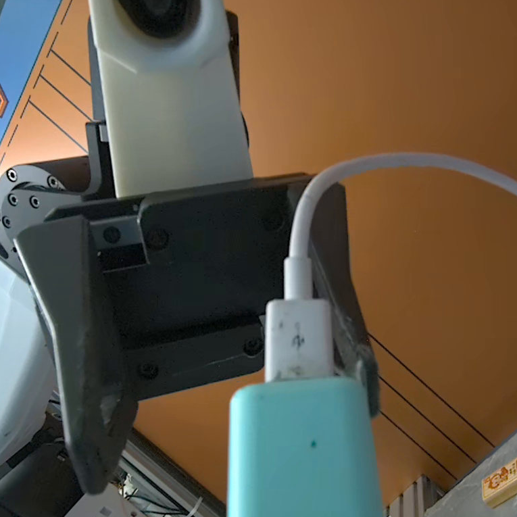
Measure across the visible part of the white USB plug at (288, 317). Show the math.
Physical span ≈ 1.4 cm
Edges: (265, 319), (331, 315)
Span in the image = √((331 - 265)² + (319 - 315)²) = 66 px
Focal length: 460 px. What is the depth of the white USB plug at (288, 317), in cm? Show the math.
Depth = focal length · physical span / span in the image = 460 · 1.4 / 66 = 9.8 cm
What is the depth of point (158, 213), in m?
0.154
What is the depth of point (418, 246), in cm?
58.1
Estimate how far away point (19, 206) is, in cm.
24.1
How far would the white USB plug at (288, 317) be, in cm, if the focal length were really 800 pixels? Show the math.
Depth = focal length · physical span / span in the image = 800 · 1.4 / 66 = 17.0 cm
